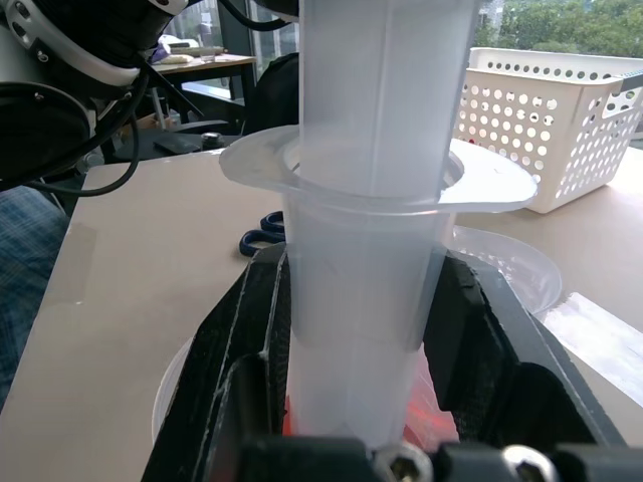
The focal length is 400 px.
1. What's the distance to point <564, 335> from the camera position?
About 258mm.
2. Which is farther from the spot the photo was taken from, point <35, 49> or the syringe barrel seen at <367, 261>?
Point <35, 49>.
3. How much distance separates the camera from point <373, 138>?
About 68mm.
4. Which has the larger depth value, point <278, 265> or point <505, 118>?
Point <505, 118>.
